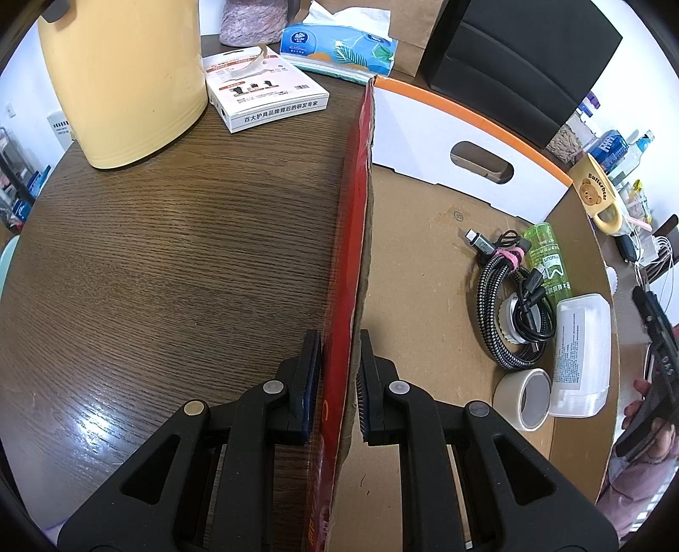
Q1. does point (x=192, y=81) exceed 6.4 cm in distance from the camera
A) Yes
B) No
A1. A)

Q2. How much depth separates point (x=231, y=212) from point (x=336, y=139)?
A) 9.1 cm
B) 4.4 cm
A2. B)

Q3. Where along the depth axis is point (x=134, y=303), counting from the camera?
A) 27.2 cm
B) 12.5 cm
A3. B)

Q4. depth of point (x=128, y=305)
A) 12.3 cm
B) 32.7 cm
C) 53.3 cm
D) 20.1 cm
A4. A)

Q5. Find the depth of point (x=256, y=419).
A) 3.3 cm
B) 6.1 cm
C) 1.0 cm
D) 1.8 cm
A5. B)

